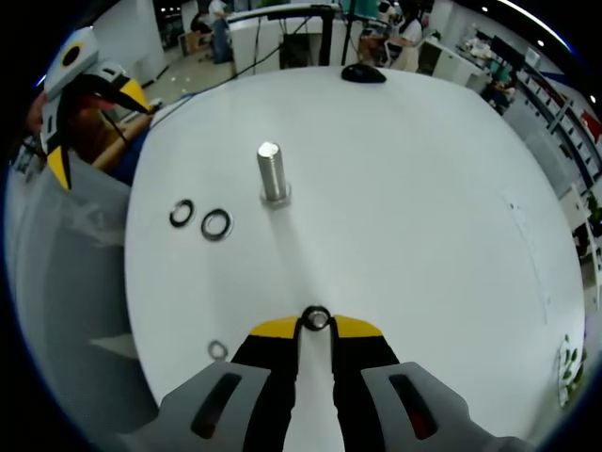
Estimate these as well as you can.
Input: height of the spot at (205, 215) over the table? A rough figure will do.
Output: 0 mm.
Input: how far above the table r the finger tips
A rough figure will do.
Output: 31 mm.
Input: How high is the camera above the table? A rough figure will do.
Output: 171 mm.
